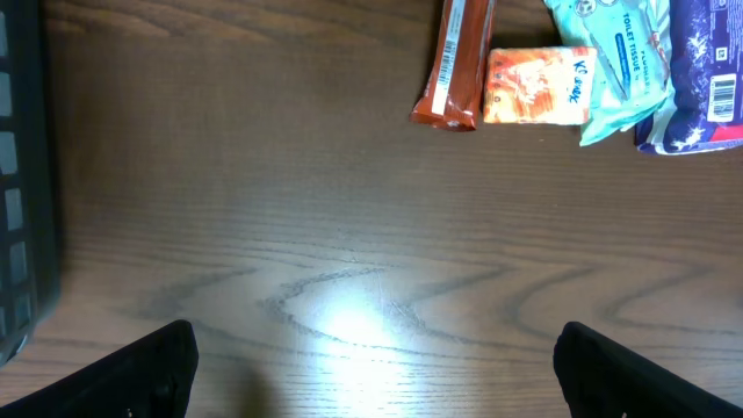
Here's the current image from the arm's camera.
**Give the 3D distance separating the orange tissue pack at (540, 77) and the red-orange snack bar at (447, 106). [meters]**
~0.071 m

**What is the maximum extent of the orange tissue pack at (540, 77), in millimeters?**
~76 mm

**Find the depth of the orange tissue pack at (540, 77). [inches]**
~10.9 in

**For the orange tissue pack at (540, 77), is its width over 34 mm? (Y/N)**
Y

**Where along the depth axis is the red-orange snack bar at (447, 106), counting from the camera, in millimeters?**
~283 mm

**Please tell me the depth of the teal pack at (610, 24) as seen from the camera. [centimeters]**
~26.3 cm

